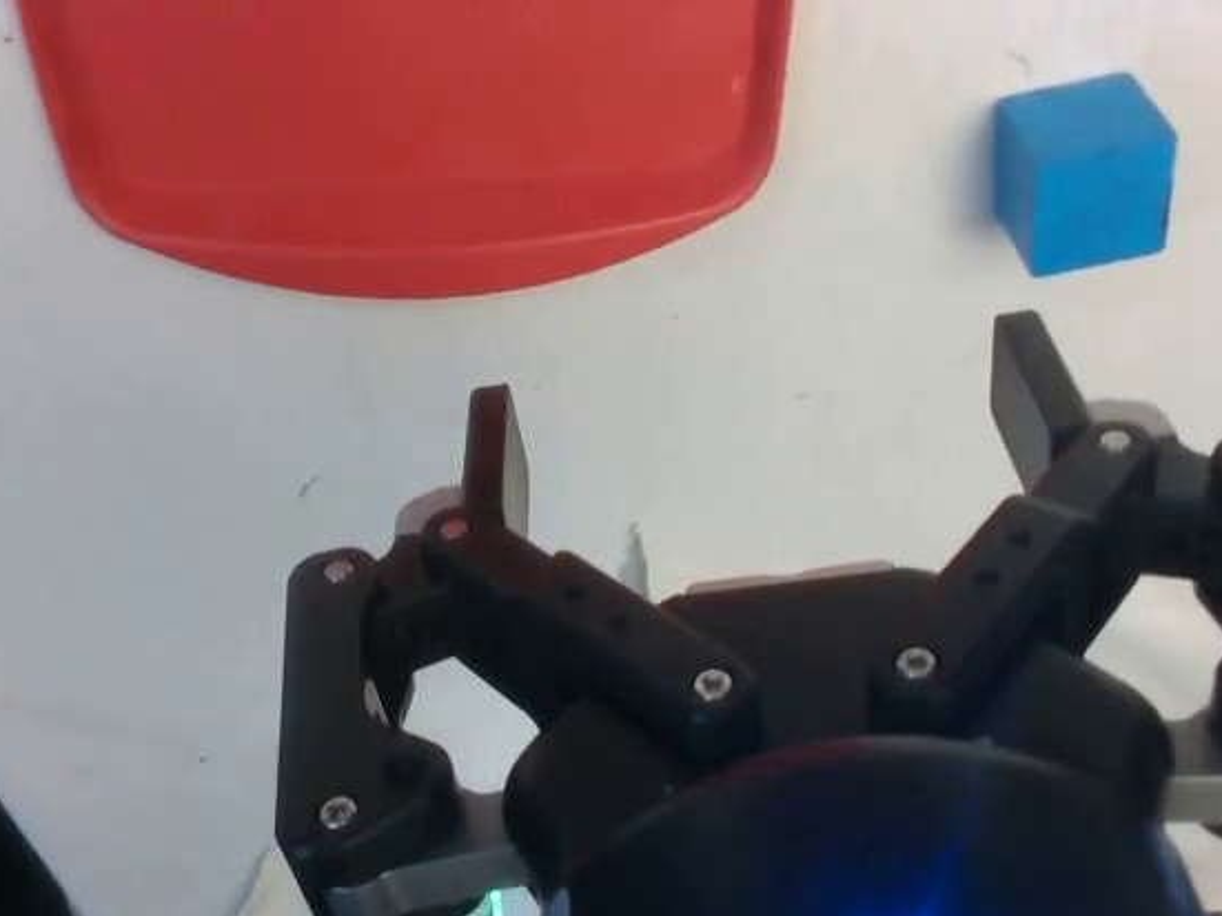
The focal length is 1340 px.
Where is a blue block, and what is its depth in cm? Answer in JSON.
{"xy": [1083, 149], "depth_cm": 46.9}
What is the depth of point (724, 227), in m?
0.54
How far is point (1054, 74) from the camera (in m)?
0.50
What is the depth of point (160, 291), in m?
0.54
